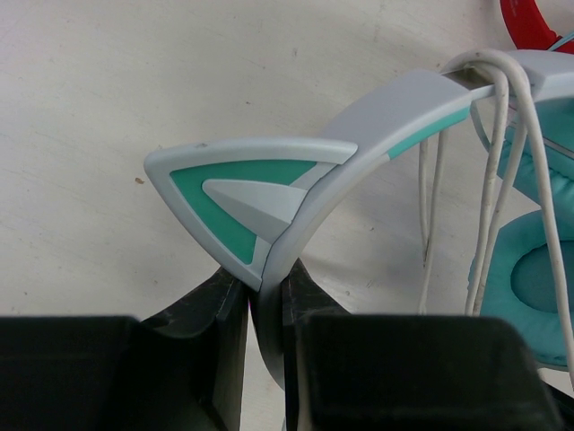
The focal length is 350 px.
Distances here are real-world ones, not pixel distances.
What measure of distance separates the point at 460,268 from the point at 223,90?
9.43 inches

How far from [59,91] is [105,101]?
34 millimetres

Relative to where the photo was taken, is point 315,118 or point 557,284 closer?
point 557,284

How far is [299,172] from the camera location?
92mm

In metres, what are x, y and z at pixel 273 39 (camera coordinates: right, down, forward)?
(-0.005, -0.136, 0.264)

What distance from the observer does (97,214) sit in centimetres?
27.0

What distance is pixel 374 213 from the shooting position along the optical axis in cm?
28.3

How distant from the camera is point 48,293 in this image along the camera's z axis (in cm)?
27.4

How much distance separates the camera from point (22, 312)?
0.27 m

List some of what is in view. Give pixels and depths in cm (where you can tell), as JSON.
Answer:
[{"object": "ear cups", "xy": [538, 269], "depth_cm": 16.9}, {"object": "cat-ear point", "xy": [233, 193], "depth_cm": 9.2}, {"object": "thin white cable", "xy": [489, 180]}]

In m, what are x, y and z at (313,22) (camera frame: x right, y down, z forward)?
(0.025, -0.148, 0.264)

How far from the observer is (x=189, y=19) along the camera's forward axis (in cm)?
25.9

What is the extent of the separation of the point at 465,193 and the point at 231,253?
0.820ft

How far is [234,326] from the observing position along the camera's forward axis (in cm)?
9.2

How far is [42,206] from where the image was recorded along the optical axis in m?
0.27

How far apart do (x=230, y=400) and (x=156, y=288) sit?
0.690 feet

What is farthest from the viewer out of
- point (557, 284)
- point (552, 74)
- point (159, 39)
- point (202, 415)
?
point (159, 39)

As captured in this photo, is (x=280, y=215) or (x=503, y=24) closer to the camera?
(x=280, y=215)
